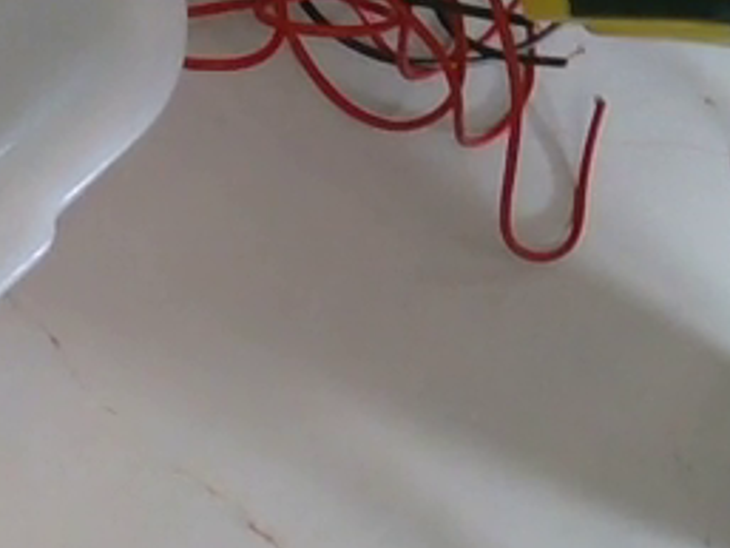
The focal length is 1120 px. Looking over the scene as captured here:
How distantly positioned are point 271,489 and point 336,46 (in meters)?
0.144

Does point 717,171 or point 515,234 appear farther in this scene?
point 717,171

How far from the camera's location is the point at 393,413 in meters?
0.331

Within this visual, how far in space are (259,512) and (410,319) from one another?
78mm

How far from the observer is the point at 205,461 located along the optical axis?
0.975ft

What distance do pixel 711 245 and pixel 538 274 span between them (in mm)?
79

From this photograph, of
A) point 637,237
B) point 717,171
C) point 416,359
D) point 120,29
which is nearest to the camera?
point 120,29

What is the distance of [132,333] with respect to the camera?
29.7 centimetres

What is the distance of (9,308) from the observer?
0.925ft

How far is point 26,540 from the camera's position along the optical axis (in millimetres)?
267

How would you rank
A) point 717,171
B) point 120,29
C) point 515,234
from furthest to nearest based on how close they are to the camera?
point 717,171
point 515,234
point 120,29

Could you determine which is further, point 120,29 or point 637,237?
point 637,237

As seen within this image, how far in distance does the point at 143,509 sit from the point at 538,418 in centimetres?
13.1

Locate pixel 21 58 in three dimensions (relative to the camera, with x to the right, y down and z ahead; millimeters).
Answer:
(-73, -46, 229)

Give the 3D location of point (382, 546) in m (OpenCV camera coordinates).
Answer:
(0.004, 0.075, 0.316)

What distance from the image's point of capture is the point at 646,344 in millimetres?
387

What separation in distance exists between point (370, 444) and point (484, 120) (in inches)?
4.78

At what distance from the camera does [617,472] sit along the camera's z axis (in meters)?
0.365

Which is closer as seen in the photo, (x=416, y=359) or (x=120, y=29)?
(x=120, y=29)

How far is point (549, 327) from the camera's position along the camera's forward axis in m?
0.369

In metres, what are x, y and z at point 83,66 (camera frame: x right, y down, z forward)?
(-0.053, -0.039, 0.205)

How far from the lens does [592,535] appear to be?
0.353 meters

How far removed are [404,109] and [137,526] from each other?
6.34 inches
